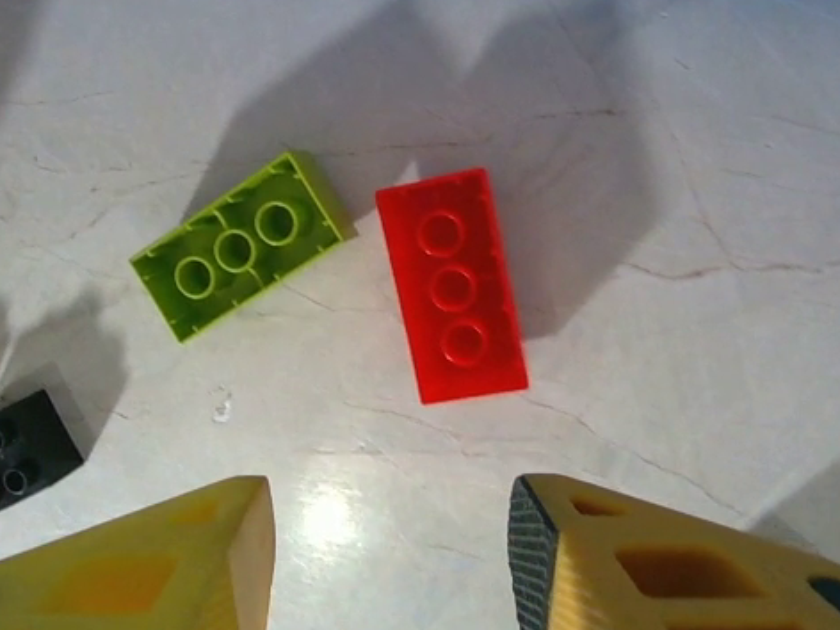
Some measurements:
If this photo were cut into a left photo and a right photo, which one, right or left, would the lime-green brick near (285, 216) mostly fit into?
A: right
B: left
B: left

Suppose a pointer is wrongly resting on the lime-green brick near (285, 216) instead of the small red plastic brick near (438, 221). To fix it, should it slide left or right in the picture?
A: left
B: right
B: right

